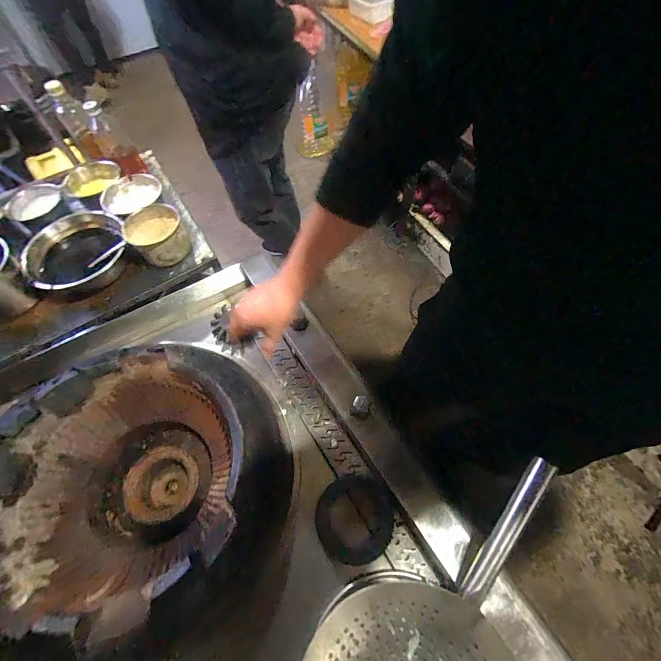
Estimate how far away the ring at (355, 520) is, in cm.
57.0
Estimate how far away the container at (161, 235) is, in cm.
74.1
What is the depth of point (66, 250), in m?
0.682
